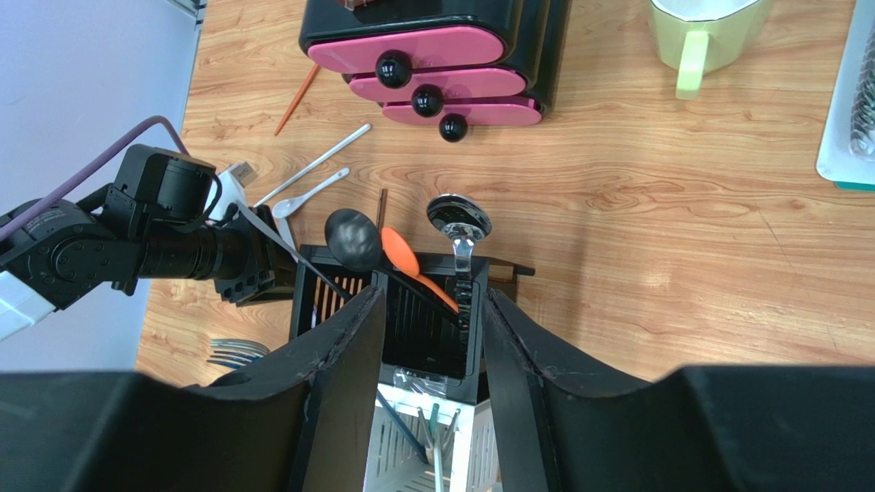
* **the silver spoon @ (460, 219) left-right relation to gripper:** Right
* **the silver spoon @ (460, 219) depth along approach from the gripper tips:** 4.1 in
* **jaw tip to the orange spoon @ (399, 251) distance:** 7.0 in
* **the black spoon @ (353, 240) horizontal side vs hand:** Left
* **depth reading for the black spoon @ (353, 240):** 13.6 in
